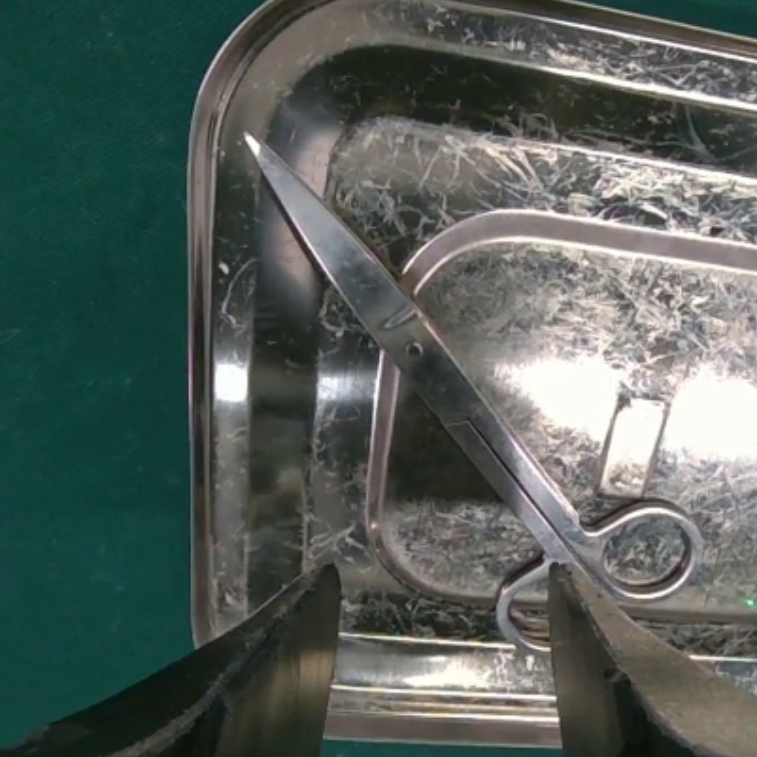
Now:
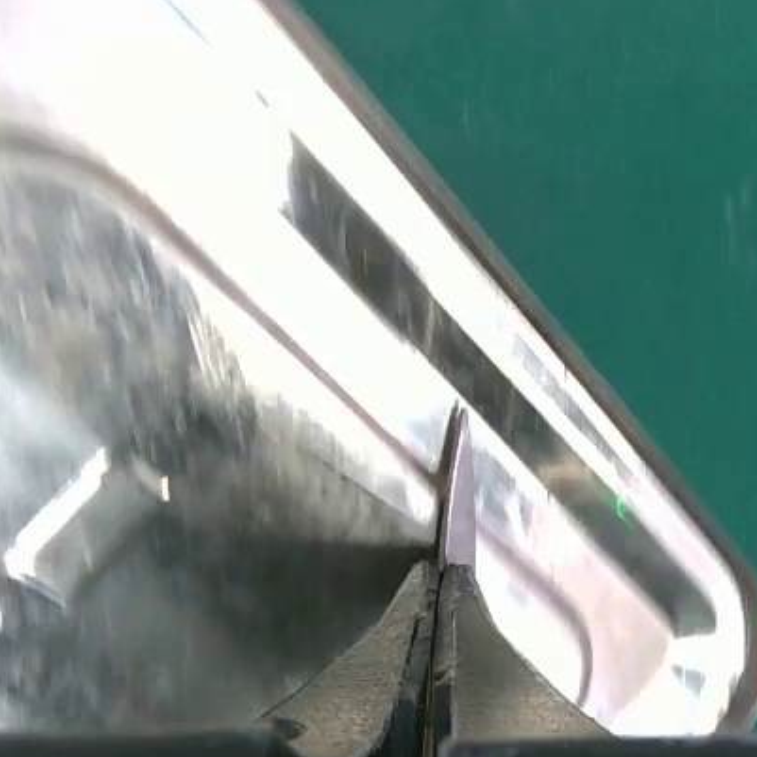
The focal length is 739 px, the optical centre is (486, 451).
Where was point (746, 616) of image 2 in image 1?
out of view
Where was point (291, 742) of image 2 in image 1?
on the gripper
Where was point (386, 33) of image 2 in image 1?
out of view
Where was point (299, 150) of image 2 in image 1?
out of view
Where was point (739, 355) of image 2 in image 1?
out of view
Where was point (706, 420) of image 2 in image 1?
out of view
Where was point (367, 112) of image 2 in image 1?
out of view
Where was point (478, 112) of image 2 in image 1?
out of view
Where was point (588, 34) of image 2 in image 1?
out of view
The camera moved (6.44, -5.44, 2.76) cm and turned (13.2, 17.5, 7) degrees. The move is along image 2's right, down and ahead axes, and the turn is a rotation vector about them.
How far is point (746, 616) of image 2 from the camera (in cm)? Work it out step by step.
Same point in image 1: out of view, so can't triangulate
Estimated depth ≈ 19.2 cm
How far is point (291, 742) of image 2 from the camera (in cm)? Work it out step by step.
Same point in image 1: it moves with the camera, so can't triangulate
Estimated depth ≈ 6.8 cm
